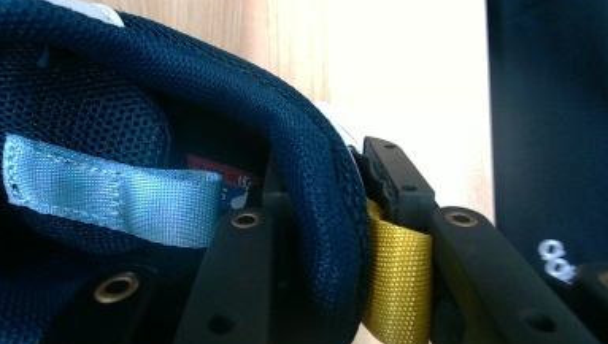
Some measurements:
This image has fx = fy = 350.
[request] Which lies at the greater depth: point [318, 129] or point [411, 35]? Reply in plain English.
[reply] That would be point [411, 35].
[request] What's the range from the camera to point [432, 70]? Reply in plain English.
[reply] It's roughly 18.4 cm from the lens.
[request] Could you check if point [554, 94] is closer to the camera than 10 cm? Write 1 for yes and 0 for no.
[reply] 0
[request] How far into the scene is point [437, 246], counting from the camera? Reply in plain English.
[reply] 7.5 cm from the camera.
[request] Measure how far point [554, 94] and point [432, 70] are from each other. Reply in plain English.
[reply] Close to 8.6 cm.
